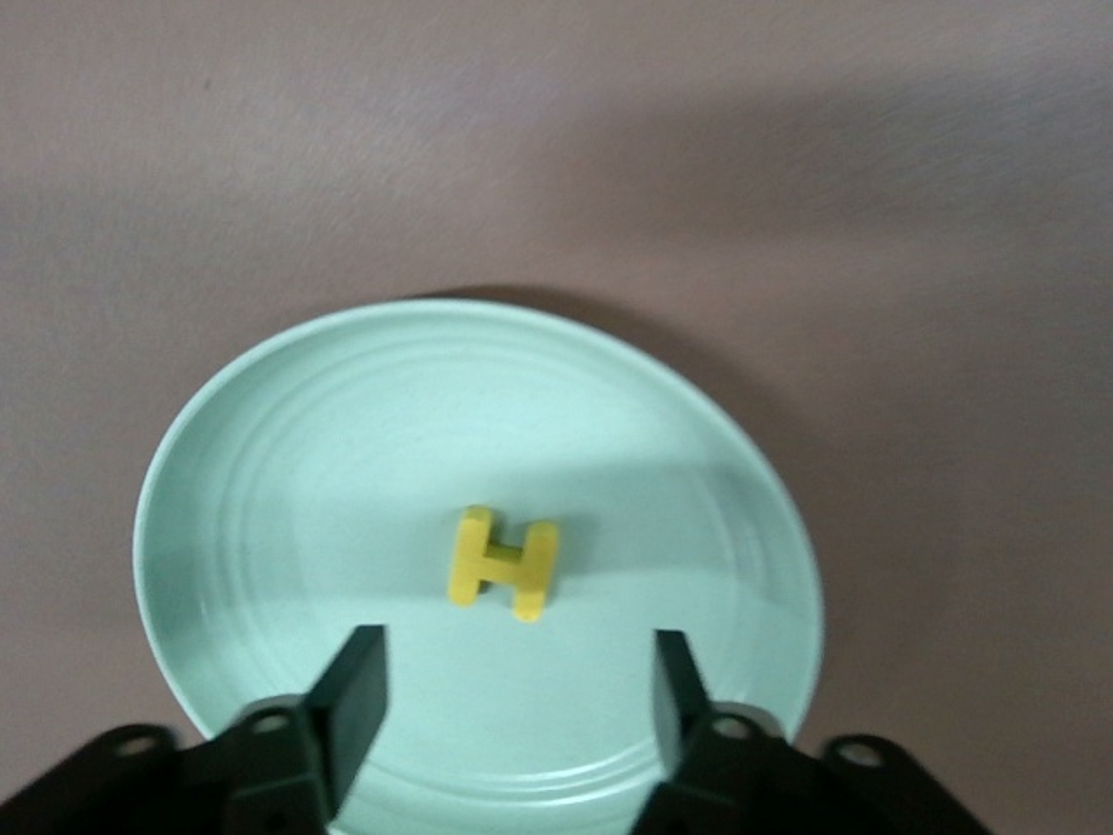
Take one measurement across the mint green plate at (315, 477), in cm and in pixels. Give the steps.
Real span ≈ 19.2 cm
Opposite edges: (136, 567), (814, 567)
Apparent span = 814 - 136 = 678 px
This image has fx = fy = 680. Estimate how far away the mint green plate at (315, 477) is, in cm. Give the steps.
Distance = focal length * real span / apparent span = 680 * 19.2 / 678 = 19.3 cm
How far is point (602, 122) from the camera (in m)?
0.166
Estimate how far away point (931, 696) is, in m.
0.220
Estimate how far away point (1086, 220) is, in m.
0.164
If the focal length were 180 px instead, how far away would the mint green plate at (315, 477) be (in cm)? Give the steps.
Distance = focal length * real span / apparent span = 180 * 19.2 / 678 = 5.1 cm
